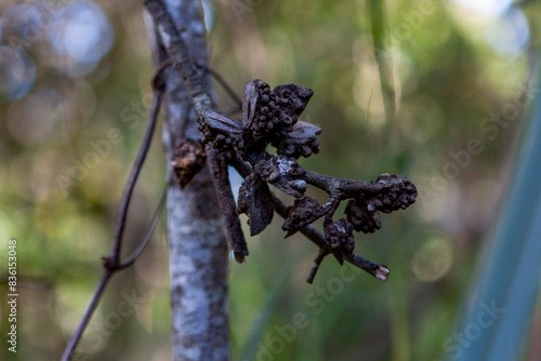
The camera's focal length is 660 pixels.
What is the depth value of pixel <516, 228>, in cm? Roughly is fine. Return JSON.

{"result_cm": 16}

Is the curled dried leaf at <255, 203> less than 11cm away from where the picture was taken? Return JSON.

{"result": false}

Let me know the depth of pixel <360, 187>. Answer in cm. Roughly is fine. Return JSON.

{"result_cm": 18}

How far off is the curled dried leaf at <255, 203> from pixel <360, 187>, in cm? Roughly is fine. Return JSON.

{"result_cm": 3}

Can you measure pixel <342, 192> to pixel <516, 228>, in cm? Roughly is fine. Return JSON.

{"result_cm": 5}

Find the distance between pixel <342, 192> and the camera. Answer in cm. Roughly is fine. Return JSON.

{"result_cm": 18}

